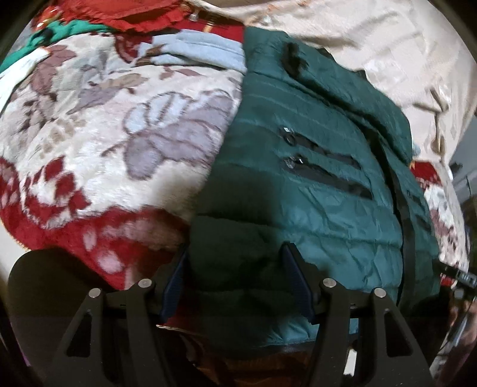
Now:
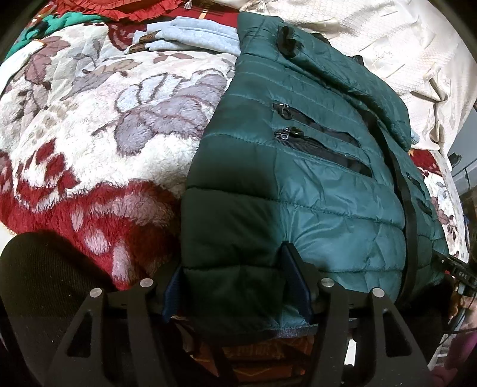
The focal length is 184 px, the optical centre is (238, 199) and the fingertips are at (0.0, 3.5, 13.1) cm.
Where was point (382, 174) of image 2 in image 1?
[382, 195]
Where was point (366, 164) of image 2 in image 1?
[367, 186]
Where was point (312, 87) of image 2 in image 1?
[317, 107]
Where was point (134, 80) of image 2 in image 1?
[141, 99]
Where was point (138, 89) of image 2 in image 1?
[146, 109]
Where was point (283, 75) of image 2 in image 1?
[289, 96]
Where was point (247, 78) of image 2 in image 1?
[255, 102]
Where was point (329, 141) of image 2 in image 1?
[332, 165]
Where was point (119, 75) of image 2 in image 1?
[126, 91]
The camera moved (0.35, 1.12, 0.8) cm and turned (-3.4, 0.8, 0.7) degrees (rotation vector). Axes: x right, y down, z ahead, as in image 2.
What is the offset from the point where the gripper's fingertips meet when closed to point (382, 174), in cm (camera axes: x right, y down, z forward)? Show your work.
Match in image 1: (382, 195)
Lens distortion: too large to triangulate
Depth by eye: about 15.3 cm
Right of the camera: about 15.7 cm
Down from the camera: about -2.8 cm
From the fingertips = (right, down, depth) - fingertips = (15.7, -2.8, 15.3) - (0.0, 3.5, 13.1) = (15.7, -6.3, 2.2) cm
Between the fingers? no
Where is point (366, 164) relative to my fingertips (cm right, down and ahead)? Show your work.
Match in image 1: (367, 186)
Lens distortion: too large to triangulate
Depth by eye: about 15.3 cm
Right of the camera: about 13.2 cm
Down from the camera: about -3.7 cm
From the fingertips = (right, down, depth) - fingertips = (13.2, -3.7, 15.3) - (0.0, 3.5, 13.1) = (13.2, -7.2, 2.2) cm
Between the fingers? no
